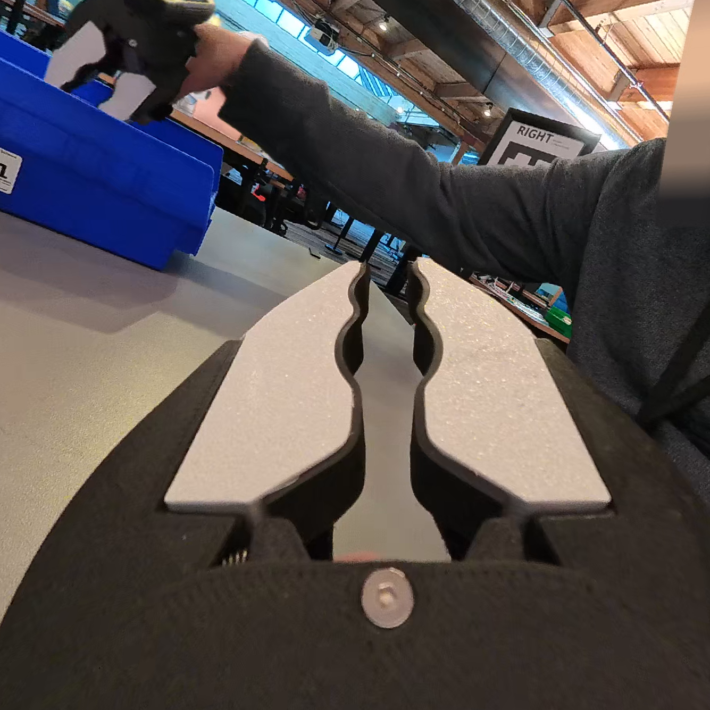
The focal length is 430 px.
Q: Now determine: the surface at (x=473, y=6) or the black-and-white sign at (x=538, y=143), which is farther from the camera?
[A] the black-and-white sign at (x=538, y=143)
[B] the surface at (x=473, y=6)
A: [B] the surface at (x=473, y=6)
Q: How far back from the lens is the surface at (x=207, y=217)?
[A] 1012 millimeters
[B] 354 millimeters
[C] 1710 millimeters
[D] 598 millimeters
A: [B] 354 millimeters
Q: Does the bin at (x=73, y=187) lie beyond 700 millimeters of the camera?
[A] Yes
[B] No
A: [B] No
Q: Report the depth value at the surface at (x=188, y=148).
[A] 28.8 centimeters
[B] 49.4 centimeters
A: [B] 49.4 centimeters
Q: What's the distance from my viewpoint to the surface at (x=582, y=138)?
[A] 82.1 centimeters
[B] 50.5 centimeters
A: [A] 82.1 centimeters
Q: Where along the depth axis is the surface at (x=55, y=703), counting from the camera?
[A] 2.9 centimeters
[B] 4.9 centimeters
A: [B] 4.9 centimeters
